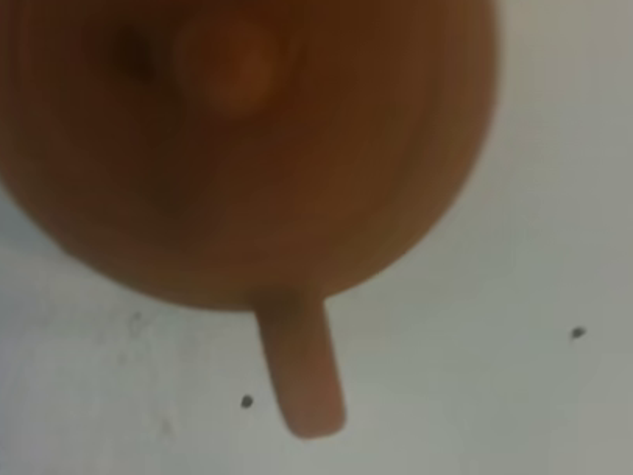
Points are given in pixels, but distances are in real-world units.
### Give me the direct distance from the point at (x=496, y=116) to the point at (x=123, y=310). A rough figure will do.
roughly 0.10 m

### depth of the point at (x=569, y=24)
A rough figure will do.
Around 0.21 m.

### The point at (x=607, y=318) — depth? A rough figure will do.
Around 0.23 m.

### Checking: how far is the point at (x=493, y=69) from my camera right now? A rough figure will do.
0.21 m, roughly.

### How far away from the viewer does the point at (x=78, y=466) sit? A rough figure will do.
That's 0.23 m.

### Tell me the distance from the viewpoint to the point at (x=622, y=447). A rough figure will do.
About 0.24 m from the camera.

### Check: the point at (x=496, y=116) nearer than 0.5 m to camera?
Yes.

